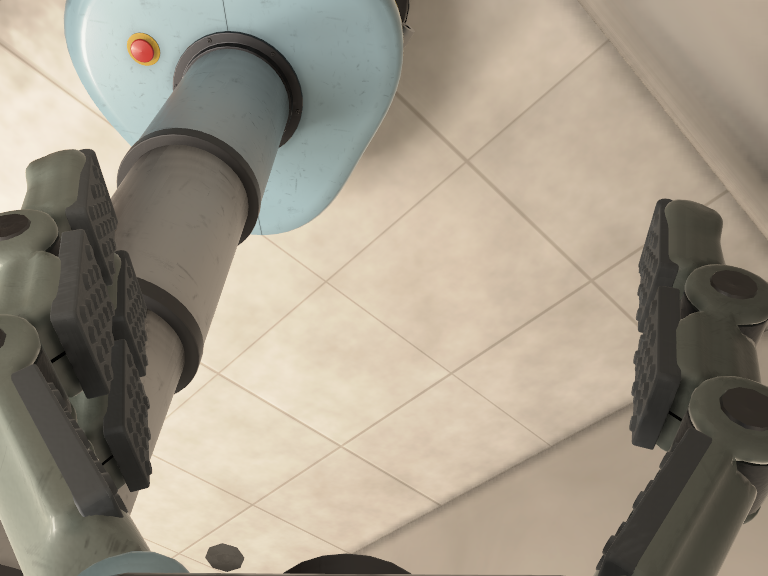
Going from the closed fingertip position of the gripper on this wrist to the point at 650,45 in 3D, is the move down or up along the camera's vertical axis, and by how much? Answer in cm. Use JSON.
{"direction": "up", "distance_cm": 4.6}

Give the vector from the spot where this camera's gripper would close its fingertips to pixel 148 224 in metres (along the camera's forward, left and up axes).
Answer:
(0.430, 0.213, 0.045)

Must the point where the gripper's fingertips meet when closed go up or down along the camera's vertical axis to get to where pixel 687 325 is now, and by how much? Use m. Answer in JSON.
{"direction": "down", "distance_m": 0.019}

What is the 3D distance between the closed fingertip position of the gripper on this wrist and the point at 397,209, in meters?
1.27

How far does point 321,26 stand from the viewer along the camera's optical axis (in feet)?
2.98

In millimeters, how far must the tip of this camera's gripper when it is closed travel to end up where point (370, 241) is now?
1316

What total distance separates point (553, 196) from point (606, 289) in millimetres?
308

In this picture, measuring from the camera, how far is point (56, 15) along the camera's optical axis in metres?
1.16

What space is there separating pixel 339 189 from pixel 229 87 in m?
0.32

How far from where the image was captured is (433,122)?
1274 millimetres

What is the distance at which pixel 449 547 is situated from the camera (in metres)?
1.99

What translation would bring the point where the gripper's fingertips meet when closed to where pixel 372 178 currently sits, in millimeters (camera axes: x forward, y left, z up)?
(1210, 24, 221)

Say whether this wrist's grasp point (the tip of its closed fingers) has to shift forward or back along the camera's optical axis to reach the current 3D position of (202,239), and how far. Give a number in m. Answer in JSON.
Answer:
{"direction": "forward", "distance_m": 0.460}

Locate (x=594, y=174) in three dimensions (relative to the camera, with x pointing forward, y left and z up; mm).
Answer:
(1341, -445, 240)

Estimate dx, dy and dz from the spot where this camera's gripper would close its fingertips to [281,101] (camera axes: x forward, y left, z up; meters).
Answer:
(0.768, 0.147, 0.256)

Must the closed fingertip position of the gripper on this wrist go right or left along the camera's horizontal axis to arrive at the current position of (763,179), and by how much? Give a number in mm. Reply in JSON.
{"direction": "right", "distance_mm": 80}

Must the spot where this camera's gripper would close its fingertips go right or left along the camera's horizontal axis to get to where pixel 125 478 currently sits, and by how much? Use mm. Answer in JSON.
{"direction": "left", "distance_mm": 47}

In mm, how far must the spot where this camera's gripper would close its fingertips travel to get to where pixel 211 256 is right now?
492

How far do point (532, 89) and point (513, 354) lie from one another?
0.72 meters

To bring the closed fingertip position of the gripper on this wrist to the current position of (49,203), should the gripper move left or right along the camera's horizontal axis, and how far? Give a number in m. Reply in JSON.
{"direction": "left", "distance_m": 0.060}
